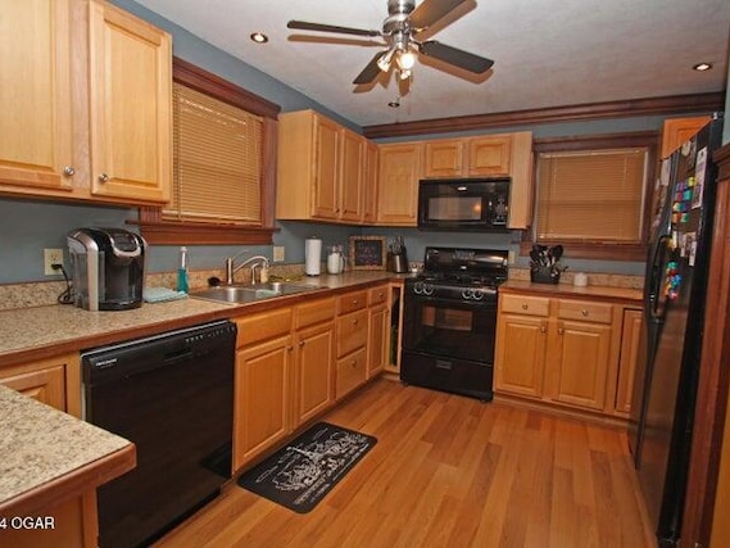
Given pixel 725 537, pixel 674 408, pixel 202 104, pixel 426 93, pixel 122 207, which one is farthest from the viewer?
pixel 426 93

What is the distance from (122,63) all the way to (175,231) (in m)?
0.92

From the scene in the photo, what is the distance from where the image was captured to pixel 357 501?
77.1 inches

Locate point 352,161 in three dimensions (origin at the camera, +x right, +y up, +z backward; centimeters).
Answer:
(-11, 97, -346)

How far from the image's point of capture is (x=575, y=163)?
3.41 metres

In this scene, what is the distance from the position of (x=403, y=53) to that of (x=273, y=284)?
1.71 meters

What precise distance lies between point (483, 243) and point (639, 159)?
1.37 metres

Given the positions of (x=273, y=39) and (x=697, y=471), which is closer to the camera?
(x=697, y=471)

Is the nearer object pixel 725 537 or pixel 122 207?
pixel 725 537

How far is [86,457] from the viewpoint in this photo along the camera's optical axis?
65 cm

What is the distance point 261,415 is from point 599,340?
233 cm

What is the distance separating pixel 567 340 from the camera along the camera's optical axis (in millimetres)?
2933

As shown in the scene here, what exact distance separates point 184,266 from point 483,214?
91.9 inches

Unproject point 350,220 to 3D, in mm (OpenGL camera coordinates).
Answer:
(-125, 475, -3553)

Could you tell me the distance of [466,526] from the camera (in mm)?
1810

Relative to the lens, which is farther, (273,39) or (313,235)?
(313,235)

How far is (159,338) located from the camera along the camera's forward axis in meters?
1.58

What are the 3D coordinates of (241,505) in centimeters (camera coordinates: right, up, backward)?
(-58, -109, -191)

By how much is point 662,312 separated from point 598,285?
1.51 m

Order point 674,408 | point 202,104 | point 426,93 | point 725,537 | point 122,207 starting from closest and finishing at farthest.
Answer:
1. point 725,537
2. point 674,408
3. point 122,207
4. point 202,104
5. point 426,93

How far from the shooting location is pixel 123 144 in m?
1.73

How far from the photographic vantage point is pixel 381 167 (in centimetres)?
390

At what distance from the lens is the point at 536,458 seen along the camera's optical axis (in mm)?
2394
